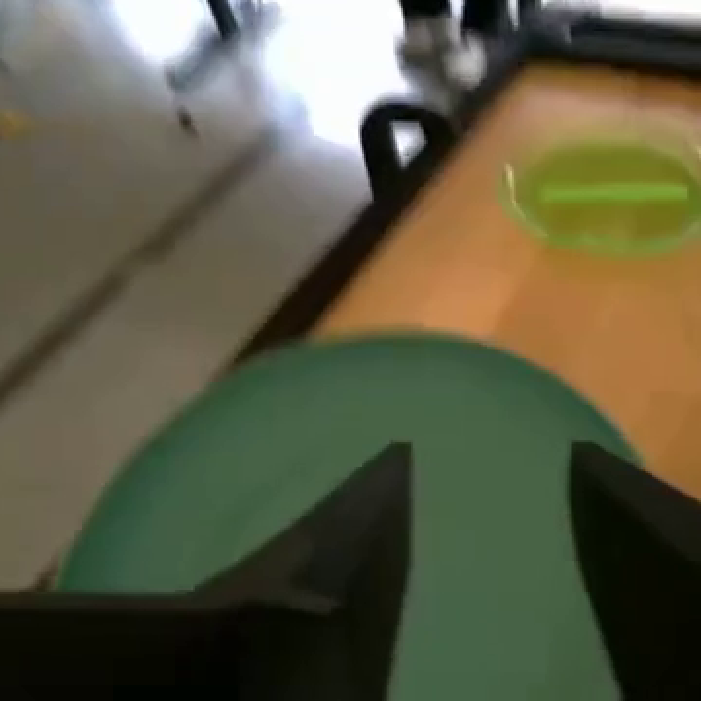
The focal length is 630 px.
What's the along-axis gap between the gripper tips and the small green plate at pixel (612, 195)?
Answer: The along-axis distance from the fingertips to the small green plate at pixel (612, 195) works out to 33.9cm.
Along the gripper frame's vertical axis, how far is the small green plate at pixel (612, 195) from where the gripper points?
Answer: For the arm to point straight at the small green plate at pixel (612, 195), its up/down shift in the gripper's own frame is 1.3cm up.
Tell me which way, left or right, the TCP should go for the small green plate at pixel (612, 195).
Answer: From the hand's current position, the small green plate at pixel (612, 195) is to the right.
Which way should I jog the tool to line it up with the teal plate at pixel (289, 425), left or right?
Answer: The side of the gripper that the teal plate at pixel (289, 425) is on is the left.
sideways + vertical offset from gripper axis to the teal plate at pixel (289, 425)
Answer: To line the gripper up with the teal plate at pixel (289, 425) in its own frame, it should move 8.4cm left and 8.9cm down.
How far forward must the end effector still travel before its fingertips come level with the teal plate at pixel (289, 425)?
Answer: Depth-wise, along the approach, the teal plate at pixel (289, 425) lies in front of the fingers by 19.9cm.
